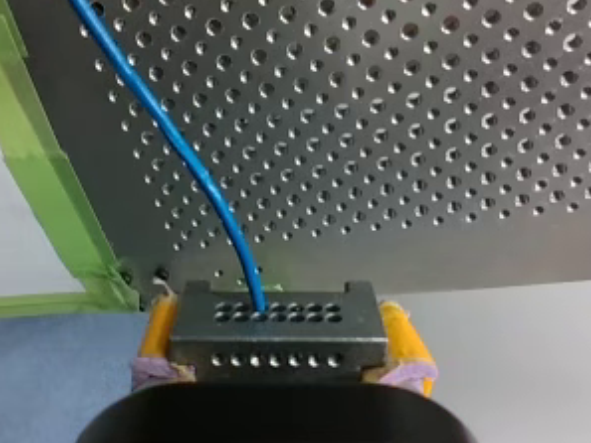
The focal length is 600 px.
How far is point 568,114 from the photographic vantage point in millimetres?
342

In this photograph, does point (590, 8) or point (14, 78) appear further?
point (14, 78)

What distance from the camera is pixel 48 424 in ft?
2.02

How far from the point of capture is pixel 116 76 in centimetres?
34.2

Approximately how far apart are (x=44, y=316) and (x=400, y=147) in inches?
16.29

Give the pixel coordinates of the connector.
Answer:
(275, 332)

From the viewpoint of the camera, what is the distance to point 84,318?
59.7 cm

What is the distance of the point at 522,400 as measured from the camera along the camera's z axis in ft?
2.32

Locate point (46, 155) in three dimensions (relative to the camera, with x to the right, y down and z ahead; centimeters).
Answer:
(-16.0, -4.2, 38.1)

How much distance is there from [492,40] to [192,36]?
0.16 meters

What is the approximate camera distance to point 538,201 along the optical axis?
380 mm

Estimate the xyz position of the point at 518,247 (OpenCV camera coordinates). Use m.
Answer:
(0.148, 0.017, 0.405)

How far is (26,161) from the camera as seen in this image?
38.5 centimetres

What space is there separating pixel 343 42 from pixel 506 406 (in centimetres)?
54.6

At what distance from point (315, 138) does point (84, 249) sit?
0.20 meters

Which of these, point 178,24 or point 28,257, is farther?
point 28,257

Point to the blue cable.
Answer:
(188, 155)

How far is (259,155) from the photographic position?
37.0 centimetres

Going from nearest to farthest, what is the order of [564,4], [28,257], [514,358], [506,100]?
1. [564,4]
2. [506,100]
3. [28,257]
4. [514,358]
